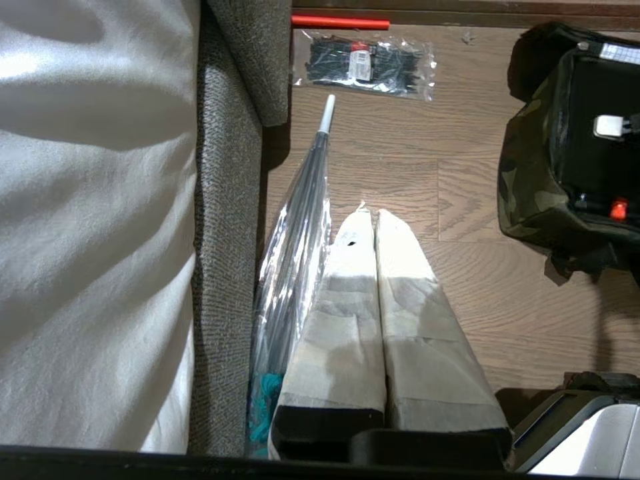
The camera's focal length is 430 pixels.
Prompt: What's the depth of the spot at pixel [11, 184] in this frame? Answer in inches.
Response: ~6.1 inches

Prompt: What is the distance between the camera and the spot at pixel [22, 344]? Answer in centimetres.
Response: ~16.0 centimetres

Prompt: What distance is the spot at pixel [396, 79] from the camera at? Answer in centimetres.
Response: ~72.3 centimetres

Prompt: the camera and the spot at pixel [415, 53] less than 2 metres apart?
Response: yes

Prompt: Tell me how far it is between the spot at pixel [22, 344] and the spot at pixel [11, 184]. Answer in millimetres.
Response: ~59 millimetres

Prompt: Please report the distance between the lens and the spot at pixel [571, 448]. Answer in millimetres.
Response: ~467 millimetres

